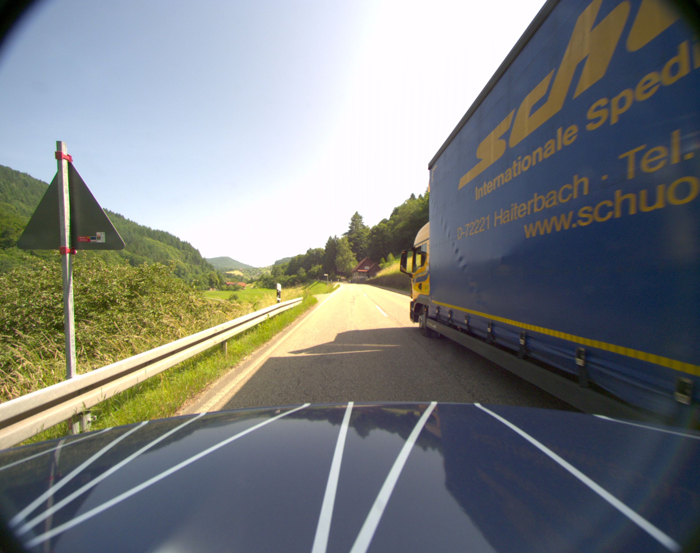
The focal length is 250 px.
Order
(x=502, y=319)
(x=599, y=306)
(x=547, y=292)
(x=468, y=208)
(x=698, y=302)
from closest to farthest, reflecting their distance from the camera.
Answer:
(x=698, y=302), (x=599, y=306), (x=547, y=292), (x=502, y=319), (x=468, y=208)

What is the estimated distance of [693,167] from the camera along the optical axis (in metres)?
1.24

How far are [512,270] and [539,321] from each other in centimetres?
59

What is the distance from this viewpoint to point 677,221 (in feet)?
4.29

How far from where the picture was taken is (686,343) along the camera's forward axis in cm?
126

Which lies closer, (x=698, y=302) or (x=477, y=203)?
(x=698, y=302)

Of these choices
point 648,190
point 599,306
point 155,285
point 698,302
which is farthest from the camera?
point 155,285

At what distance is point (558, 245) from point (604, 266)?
0.41 meters

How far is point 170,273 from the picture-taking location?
9.29m

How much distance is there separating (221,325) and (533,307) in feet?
20.1

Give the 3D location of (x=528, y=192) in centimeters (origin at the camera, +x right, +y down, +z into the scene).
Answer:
(171, -84, 237)

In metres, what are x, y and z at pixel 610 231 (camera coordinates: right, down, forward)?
(1.71, -0.32, 1.62)

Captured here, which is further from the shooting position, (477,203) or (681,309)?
(477,203)

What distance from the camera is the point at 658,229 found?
54.2 inches

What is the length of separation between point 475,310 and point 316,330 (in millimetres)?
5606

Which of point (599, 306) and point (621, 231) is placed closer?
point (621, 231)

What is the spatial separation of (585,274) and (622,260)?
0.82 feet

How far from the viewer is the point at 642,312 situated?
145cm

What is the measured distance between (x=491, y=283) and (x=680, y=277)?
1676mm

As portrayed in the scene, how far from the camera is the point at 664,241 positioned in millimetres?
1357

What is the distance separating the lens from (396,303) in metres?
16.4

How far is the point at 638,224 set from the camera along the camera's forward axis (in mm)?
1484

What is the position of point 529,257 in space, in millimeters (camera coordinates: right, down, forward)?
(1692, -210, 2341)
